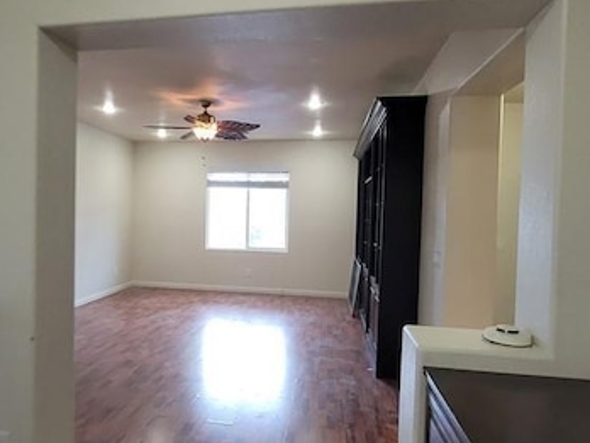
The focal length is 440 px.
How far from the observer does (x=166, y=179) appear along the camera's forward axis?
803 cm

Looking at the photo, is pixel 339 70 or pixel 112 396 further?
pixel 339 70

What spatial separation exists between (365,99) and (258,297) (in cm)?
396

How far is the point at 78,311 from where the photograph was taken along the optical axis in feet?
19.6

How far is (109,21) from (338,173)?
6.15m

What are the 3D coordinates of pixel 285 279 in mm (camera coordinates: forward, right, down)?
(7932, -234, 1038)

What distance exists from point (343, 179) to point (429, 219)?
155 inches

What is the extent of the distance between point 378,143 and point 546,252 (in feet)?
10.6

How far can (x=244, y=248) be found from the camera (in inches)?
315

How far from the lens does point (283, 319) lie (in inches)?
241

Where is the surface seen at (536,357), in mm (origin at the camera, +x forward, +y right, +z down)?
(1708, 842, 487)

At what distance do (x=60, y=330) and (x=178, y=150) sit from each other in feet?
20.6

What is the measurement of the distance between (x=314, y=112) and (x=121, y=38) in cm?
387

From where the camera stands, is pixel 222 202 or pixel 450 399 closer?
pixel 450 399

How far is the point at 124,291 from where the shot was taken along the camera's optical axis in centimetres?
754

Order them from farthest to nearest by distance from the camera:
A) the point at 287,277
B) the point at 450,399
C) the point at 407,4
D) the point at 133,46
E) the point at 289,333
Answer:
1. the point at 287,277
2. the point at 289,333
3. the point at 133,46
4. the point at 407,4
5. the point at 450,399

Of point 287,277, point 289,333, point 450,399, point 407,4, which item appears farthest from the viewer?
point 287,277

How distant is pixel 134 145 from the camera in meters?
7.97

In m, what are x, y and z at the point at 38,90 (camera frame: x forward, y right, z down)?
(1.86, -1.17, -0.59)

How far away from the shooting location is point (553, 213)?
68.9 inches

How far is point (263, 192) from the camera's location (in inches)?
315

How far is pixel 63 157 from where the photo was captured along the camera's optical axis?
2044mm

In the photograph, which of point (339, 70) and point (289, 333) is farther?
point (289, 333)
